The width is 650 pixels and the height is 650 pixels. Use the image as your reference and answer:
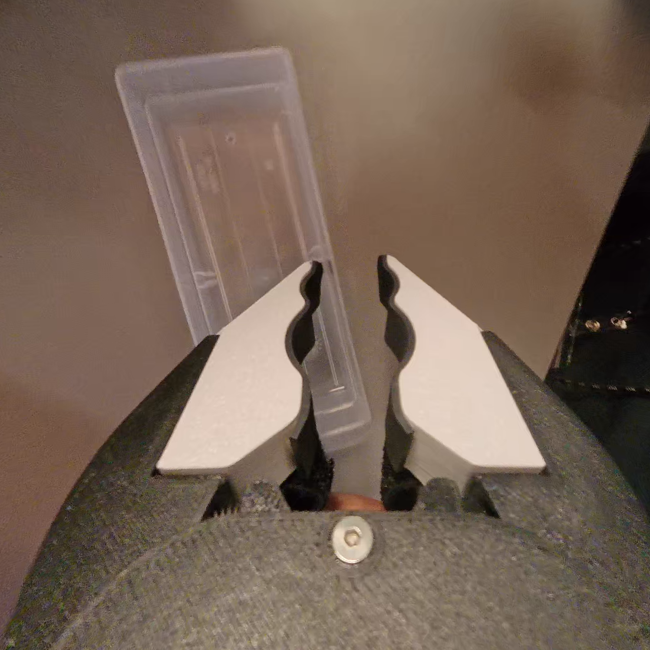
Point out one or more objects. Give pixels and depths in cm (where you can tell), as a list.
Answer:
- beige table [453,67]: 18.9 cm
- clear plastic drawer [228,175]

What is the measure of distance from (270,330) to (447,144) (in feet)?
0.54

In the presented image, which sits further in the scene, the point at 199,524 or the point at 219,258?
the point at 219,258

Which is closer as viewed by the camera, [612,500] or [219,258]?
[612,500]

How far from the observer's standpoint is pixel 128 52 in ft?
0.52

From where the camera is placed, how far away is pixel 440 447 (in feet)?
0.22

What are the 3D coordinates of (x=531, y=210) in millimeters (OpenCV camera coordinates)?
(129, -72, 203)

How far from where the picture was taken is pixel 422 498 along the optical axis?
2.34 inches

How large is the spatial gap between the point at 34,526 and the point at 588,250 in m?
0.32

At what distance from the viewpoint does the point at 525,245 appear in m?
0.20

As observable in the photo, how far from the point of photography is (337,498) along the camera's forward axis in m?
0.18

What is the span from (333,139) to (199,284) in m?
0.10

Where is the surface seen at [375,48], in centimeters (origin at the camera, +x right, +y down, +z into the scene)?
(2.9, -15.2, 17.9)

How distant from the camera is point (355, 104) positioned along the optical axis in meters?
0.18

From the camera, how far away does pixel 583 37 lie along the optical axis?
205 mm

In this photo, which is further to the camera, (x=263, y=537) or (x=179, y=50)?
(x=179, y=50)

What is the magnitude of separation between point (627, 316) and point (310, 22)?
0.32 metres

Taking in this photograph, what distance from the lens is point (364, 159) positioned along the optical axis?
0.18 meters
